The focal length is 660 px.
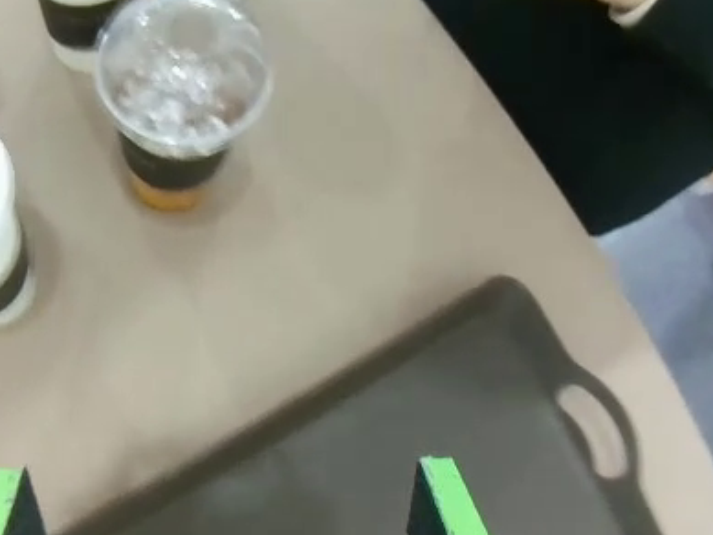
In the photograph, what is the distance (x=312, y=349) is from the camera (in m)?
0.45

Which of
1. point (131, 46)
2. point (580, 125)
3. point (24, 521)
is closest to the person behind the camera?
point (24, 521)

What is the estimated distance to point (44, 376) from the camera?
15.33 inches

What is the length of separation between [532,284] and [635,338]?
10.9cm

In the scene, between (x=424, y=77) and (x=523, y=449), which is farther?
(x=424, y=77)

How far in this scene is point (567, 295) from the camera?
20.43 inches

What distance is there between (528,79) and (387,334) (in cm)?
28.3

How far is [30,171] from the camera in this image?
424 mm

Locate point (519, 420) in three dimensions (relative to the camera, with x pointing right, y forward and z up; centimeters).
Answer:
(12.1, 47.2, -11.2)

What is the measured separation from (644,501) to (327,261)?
1.004ft

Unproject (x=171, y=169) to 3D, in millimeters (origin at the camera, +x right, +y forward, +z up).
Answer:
(-102, 355, 55)

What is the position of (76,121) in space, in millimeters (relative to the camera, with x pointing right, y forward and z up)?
(-201, 444, 107)

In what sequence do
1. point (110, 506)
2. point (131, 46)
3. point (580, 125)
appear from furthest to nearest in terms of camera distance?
1. point (580, 125)
2. point (110, 506)
3. point (131, 46)

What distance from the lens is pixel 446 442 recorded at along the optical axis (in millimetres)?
451

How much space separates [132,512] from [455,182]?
1.108ft

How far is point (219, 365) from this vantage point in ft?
1.39

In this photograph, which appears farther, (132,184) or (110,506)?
(132,184)

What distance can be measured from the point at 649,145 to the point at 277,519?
1.430ft

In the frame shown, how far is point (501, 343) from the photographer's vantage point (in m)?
0.48

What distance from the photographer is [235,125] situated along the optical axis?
0.32 m

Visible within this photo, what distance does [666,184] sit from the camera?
23.26 inches

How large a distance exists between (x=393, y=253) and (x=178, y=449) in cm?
20.5

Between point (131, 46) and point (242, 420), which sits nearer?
point (131, 46)
